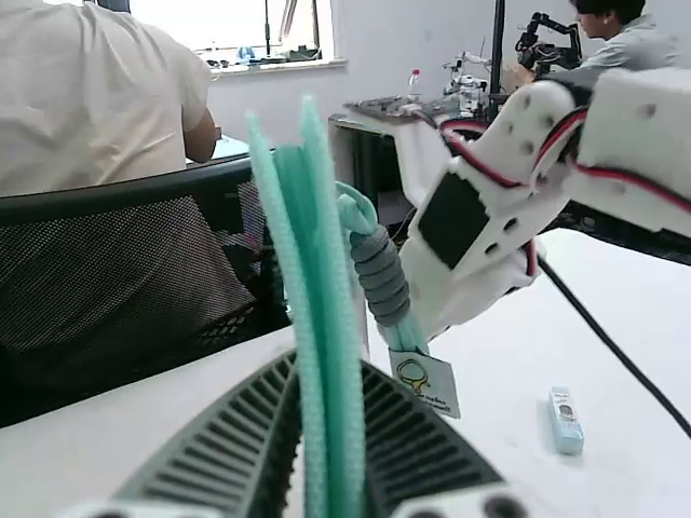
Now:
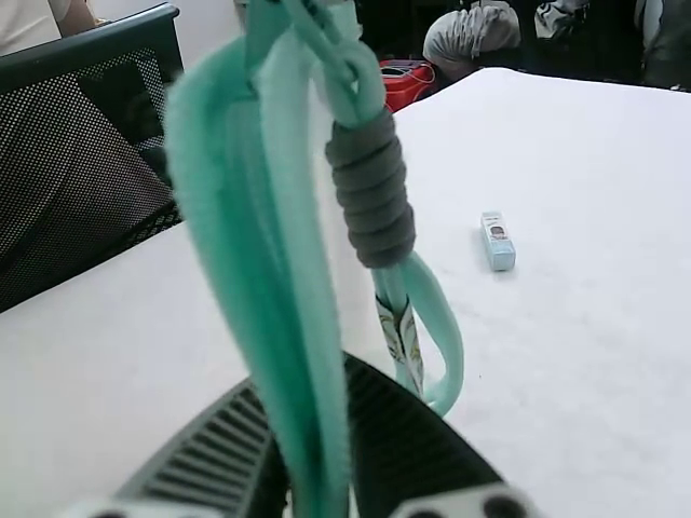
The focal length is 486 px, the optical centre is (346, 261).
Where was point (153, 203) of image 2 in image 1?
[230, 302]
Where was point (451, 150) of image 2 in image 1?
[522, 308]
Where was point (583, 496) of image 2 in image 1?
out of view
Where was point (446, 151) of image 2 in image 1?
[516, 308]
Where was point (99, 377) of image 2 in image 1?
hidden
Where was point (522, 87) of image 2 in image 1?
[595, 255]
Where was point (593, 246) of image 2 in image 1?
[663, 444]
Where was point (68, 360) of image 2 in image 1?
[133, 457]
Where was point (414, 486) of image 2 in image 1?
on the gripper
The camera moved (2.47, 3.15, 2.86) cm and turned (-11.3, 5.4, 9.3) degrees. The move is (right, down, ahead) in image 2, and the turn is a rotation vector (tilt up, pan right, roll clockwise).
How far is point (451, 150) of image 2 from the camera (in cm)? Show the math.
In image 1: (522, 308)
Lens distortion: small
With the camera's turn undone = (522, 308) rotated by (11.3, -5.4, -9.3) degrees = (470, 187)
Parallax in y = 187 - 150 = 37 px
Pixels from centre = 187 - 261 = -74 px
Depth = (focal length · move down - pixels from centre · move ahead) / parallax = (486 · 3.15 - (-74) · 2.86) / 37 = (1530.9 - (-211.64)) / 37 = 1742.54 / 37 = 47.1 cm
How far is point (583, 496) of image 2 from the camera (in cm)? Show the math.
In image 1: out of view, so can't triangulate
Depth by eye ≈ 21.0 cm
